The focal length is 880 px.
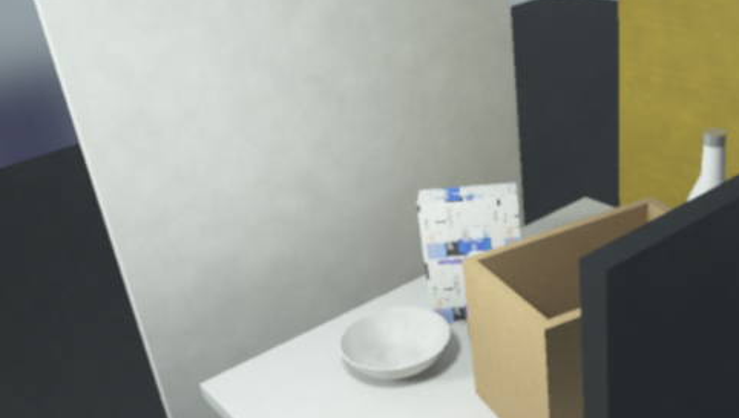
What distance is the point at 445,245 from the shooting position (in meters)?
1.34

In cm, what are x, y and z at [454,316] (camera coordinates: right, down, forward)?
(13.7, 17.2, 139.2)

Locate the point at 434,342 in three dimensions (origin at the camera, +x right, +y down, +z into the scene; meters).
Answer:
(0.100, 0.204, 1.330)

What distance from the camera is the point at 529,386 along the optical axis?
1.05m

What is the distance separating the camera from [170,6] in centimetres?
137.3

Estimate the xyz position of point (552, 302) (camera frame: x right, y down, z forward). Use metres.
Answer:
(0.255, 0.130, 1.206)

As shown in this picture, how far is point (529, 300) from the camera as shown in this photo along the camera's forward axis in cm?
118.9

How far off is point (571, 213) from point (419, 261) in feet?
1.08

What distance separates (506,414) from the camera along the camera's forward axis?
114.1cm

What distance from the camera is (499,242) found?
132.6 cm

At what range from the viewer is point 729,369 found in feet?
1.91

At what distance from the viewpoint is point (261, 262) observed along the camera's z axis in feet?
5.23

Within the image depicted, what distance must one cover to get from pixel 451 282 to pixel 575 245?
245 mm

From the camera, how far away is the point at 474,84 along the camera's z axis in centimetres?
176.5

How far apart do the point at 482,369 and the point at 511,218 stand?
0.25m
